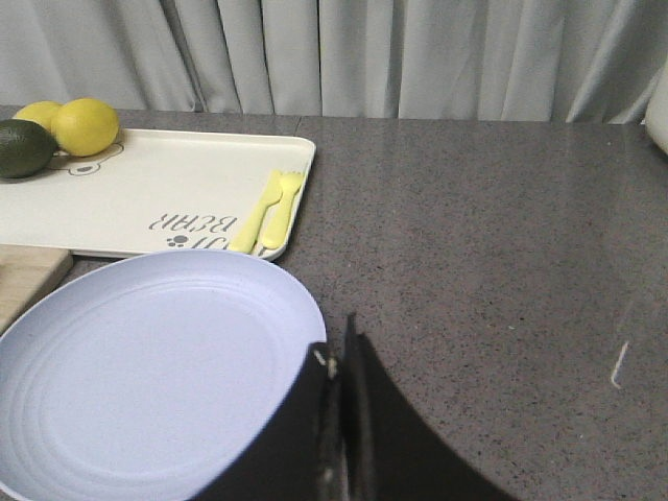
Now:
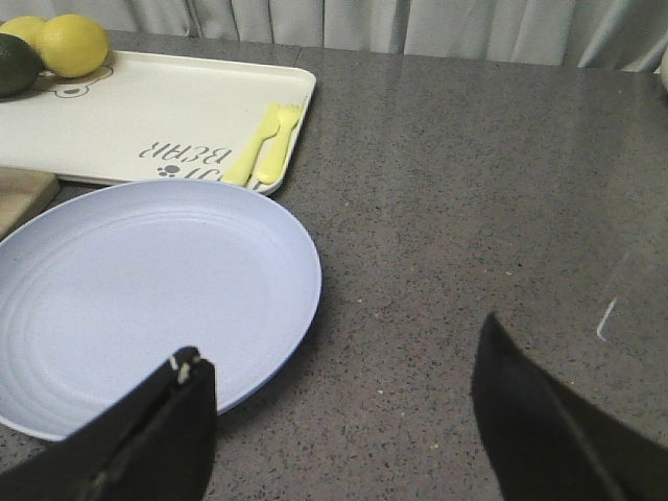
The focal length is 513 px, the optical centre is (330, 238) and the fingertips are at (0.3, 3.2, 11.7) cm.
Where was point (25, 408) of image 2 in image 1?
[40, 485]
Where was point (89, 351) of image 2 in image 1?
[101, 424]
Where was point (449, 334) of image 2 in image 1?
[455, 392]
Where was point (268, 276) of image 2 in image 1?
[275, 340]
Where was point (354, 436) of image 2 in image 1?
out of view
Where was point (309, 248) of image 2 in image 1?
[314, 311]
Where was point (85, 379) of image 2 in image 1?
[97, 452]
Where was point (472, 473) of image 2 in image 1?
out of view
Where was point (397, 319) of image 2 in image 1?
[403, 379]
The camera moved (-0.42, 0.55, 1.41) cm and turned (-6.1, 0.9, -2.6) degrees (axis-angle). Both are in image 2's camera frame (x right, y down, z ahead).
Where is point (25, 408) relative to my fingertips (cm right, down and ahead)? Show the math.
In image 1: (40, 485)
Lens distortion: small
With the camera's turn undone = (40, 485) rotated by (6.1, -0.9, 2.6) degrees = (33, 410)
Disparity in x = 33 - 25 = 8 px, too small to triangulate
Depth ≈ 29.1 cm
Right of the camera ≈ -17.1 cm
Down from the camera ≈ 9.6 cm
Offset = (right, down, depth) - fingertips = (-17.1, 9.6, 29.1) - (0.3, 3.2, 11.7) = (-17.4, 6.4, 17.4) cm
Between the fingers? no
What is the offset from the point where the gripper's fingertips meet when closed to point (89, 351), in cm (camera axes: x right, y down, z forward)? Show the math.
In image 1: (101, 424)
Lens distortion: small
With the camera's turn undone = (101, 424) rotated by (6.1, -0.9, 2.6) degrees = (92, 355)
Disparity in y = 355 - 351 = 4 px, too small to triangulate
Depth ≈ 33.1 cm
Right of the camera ≈ -15.4 cm
Down from the camera ≈ 7.2 cm
Offset = (right, down, depth) - fingertips = (-15.4, 7.2, 33.1) - (0.3, 3.2, 11.7) = (-15.7, 4.0, 21.4) cm
Between the fingers? no
